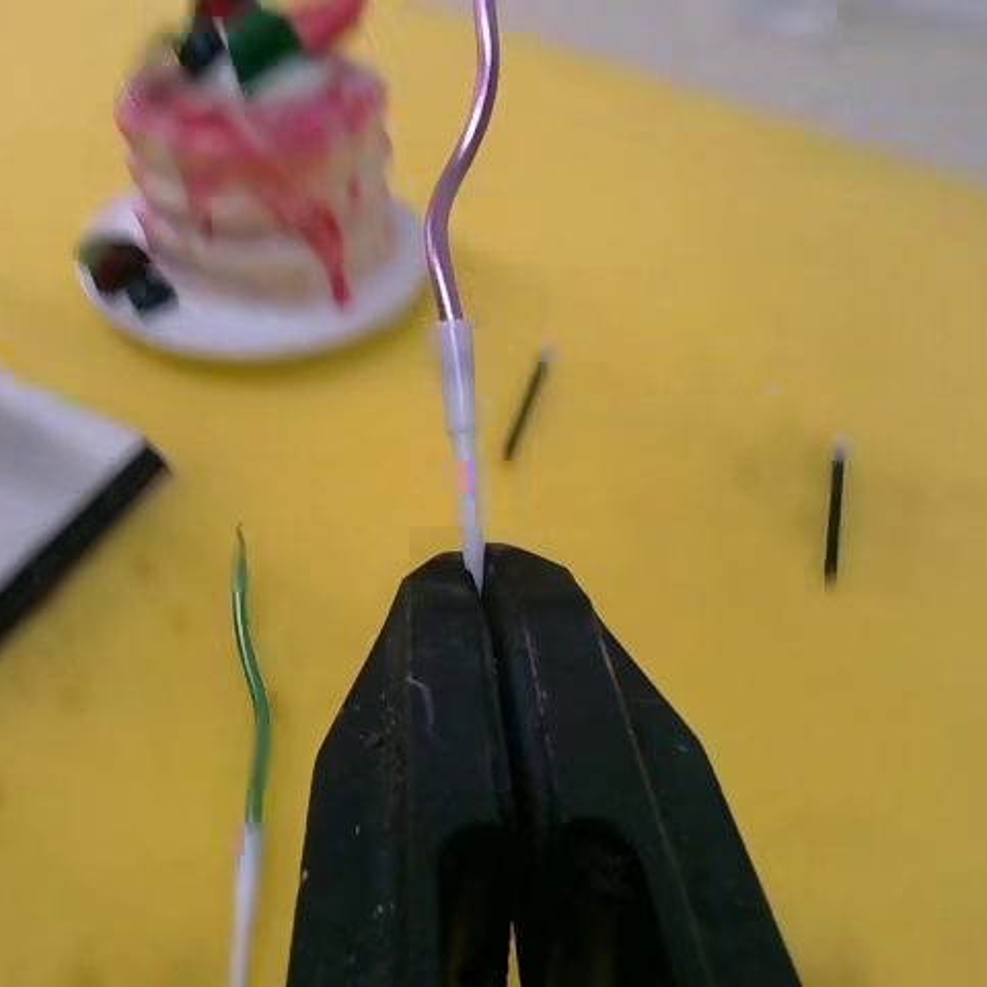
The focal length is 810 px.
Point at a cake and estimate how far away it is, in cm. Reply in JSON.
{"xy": [251, 128], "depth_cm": 22.4}
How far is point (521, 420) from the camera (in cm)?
24.9
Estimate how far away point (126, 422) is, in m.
0.24
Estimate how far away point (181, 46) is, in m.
0.23
